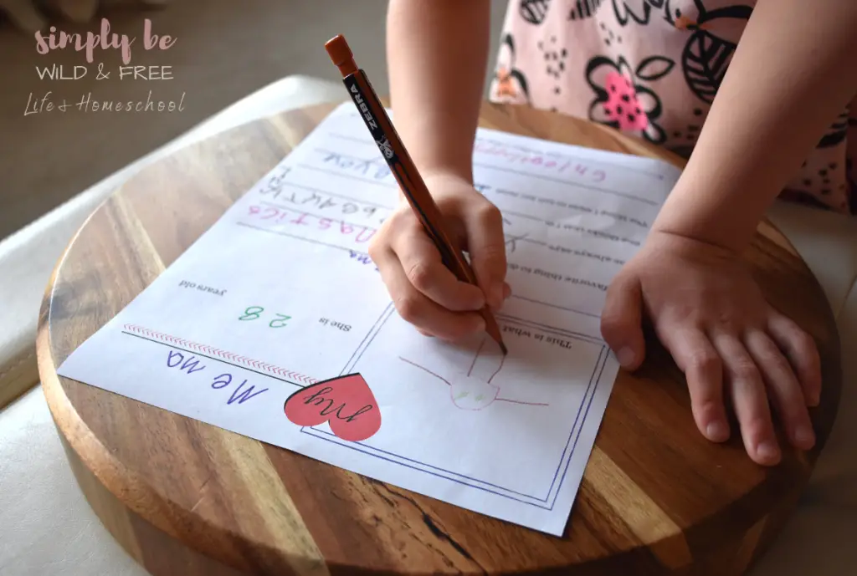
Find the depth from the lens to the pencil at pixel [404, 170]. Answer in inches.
16.1
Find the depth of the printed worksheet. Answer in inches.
17.1
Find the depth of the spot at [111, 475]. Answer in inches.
15.2
